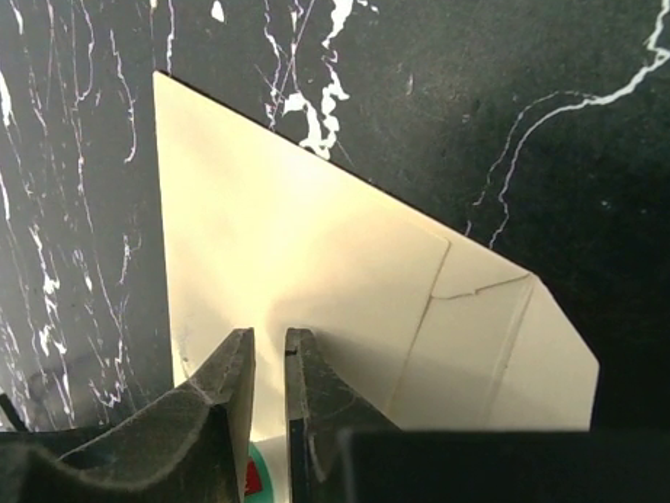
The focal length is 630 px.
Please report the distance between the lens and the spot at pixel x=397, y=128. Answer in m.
0.110 m
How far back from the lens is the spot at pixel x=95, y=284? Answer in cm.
25.5 cm
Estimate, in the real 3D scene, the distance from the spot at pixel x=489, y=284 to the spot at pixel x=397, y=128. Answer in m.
0.031 m
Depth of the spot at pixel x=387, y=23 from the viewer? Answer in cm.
10.3 cm
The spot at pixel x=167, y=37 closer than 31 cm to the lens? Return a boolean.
true
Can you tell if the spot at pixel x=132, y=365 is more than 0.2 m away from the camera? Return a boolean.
true
